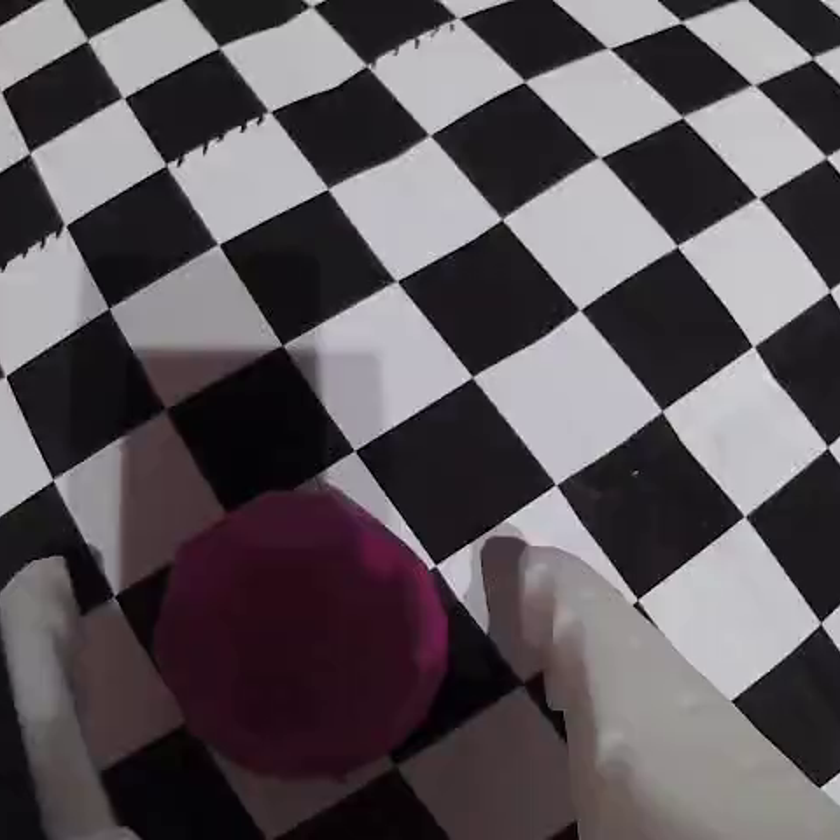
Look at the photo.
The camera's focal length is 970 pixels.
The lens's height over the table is 5.0 inches.
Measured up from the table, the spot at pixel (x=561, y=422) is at 0.0 inches.
